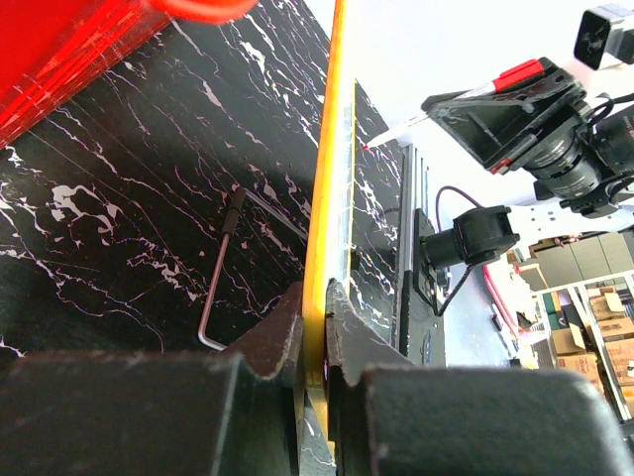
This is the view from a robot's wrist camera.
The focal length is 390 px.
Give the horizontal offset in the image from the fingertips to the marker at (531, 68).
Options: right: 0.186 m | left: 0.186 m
right: 0.186 m
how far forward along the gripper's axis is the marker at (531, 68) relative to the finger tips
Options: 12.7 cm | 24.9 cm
24.9 cm
